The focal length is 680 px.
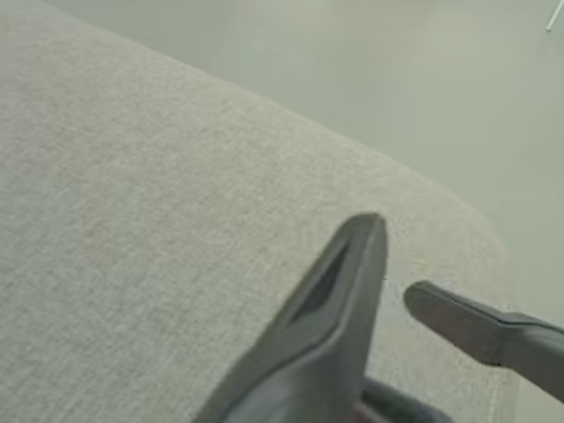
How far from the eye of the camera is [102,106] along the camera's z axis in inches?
16.44

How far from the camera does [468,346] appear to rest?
168 millimetres

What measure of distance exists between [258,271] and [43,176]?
0.10 m

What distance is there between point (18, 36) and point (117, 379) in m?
0.27

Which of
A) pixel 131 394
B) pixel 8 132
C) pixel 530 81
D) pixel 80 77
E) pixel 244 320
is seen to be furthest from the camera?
pixel 530 81

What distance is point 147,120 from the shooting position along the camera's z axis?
419 millimetres

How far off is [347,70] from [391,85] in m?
0.11

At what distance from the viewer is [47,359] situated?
269 millimetres

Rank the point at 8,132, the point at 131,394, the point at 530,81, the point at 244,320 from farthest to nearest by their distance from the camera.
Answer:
the point at 530,81, the point at 8,132, the point at 244,320, the point at 131,394

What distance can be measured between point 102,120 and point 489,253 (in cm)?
24.4

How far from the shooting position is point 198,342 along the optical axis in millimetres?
294

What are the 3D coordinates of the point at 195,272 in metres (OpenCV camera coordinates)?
(-0.036, 0.027, 0.326)

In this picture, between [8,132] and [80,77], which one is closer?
[8,132]

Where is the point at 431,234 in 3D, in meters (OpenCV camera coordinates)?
(0.093, 0.015, 0.423)

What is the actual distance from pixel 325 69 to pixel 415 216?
4.039 ft

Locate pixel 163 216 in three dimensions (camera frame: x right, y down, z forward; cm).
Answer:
(-5.3, 0.2, 35.1)

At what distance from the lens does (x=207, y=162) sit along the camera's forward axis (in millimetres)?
401

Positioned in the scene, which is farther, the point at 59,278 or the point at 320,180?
the point at 320,180

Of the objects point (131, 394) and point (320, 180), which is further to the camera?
point (320, 180)

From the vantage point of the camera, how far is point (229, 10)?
1.74 metres

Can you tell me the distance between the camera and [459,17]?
215.4 centimetres

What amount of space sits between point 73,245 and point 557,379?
22.2cm

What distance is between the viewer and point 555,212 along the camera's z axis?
4.465ft
